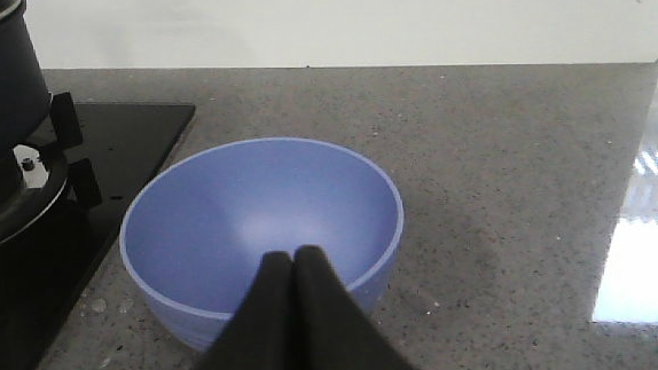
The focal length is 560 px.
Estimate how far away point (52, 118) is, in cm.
46.7
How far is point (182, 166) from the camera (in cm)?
34.4
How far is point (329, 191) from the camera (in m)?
0.362
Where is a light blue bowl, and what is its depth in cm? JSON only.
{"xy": [241, 201], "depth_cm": 36.7}
